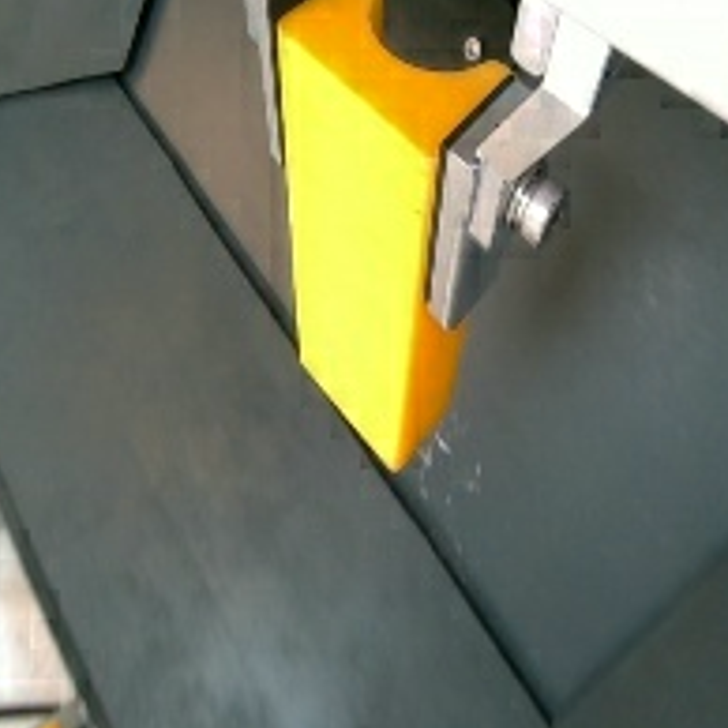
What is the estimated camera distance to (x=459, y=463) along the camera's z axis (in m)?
0.372

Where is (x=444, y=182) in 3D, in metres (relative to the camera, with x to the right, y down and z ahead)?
(0.015, -0.026, 0.112)

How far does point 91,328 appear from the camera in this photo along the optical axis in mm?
429

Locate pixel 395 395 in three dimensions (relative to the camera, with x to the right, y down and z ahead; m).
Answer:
(0.009, 0.007, 0.166)

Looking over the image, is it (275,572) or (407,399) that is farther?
(275,572)

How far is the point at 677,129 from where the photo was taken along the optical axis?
0.940ft

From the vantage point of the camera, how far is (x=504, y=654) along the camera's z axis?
0.372 m

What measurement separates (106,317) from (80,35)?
0.635ft

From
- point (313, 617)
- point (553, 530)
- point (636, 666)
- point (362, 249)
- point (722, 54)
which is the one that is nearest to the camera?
point (722, 54)

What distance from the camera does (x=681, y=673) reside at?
0.293 meters

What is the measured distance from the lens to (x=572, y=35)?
0.303ft

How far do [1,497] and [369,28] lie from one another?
39.2 cm

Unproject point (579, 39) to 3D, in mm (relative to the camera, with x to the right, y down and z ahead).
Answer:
(34, -39, 92)

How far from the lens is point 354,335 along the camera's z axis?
0.551 feet

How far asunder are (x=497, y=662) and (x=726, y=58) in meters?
0.338

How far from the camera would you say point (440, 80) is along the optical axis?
0.388 feet

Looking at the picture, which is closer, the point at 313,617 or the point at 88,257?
the point at 313,617

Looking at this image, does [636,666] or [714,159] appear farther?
[636,666]

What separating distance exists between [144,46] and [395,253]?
44.5 cm

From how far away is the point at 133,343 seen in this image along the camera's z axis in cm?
42.5

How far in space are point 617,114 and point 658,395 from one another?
11.2cm

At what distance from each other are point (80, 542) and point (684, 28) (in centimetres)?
40.5

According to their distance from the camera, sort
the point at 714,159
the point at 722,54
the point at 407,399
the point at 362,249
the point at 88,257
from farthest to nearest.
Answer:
the point at 88,257, the point at 714,159, the point at 407,399, the point at 362,249, the point at 722,54
